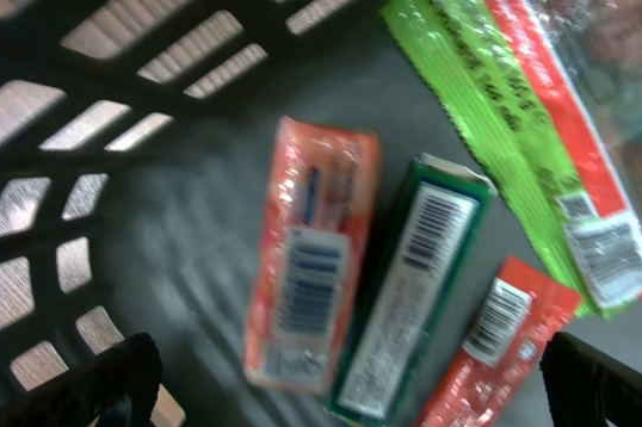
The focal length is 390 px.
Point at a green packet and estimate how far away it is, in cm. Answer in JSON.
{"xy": [445, 192], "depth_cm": 11.7}
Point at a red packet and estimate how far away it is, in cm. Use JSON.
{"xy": [531, 304], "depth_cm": 15.2}
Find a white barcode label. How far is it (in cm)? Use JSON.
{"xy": [507, 304], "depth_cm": 15.3}
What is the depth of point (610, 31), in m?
0.115
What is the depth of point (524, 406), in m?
0.170
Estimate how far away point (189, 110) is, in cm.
12.7
